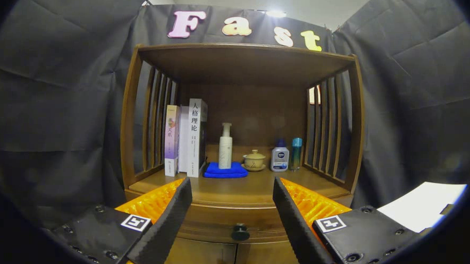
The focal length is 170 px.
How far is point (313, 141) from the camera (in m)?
0.629
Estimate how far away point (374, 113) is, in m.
0.893
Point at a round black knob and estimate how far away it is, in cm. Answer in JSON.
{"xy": [241, 235], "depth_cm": 26.8}
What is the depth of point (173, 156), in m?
0.463
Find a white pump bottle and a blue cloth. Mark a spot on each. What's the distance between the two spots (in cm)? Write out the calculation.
White pump bottle: at (225, 140), depth ≈ 56.4 cm
Blue cloth: at (213, 172), depth ≈ 48.6 cm
Gap in the image plane ≈ 10.3 cm
Depth gap = 56.4 - 48.6 = 7.8 cm
Straight-line distance = √(gap in the image plane² + depth gap²) = √(10.3² + 7.8²) = 12.9 cm
